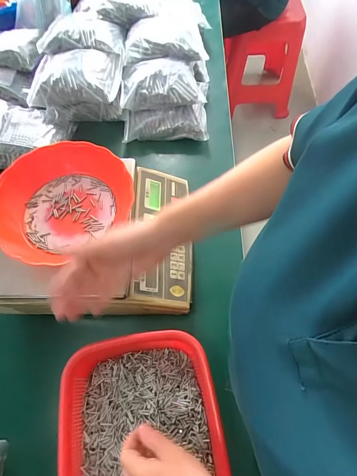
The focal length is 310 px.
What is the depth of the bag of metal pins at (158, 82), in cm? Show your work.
Endpoints: (121, 105), (203, 93)
Real size ≈ 18.0 cm
Size in pixels = √((203 - 121)² + (105 - 93)²) = 83 px
Depth = focal length × real size / size in pixels = 310 × 18.0 / 83 = 67.2 cm
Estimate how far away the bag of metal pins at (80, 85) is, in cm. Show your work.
Endpoints: (31, 85), (121, 85)
Real size ≈ 20.0 cm
Size in pixels = 121 - 31 = 90 px
Depth = focal length × real size / size in pixels = 310 × 20.0 / 90 = 68.9 cm
